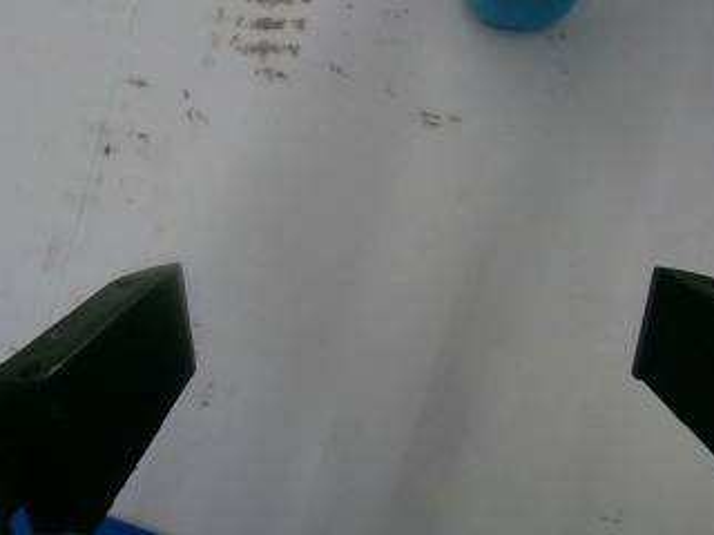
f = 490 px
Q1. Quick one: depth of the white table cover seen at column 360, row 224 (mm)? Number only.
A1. 193

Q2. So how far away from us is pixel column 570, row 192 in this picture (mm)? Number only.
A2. 185

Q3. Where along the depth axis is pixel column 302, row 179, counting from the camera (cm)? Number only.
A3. 19.7

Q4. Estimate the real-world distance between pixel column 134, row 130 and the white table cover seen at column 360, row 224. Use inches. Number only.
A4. 4.2

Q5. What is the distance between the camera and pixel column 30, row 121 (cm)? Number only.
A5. 21.4

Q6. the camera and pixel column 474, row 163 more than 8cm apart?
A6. Yes

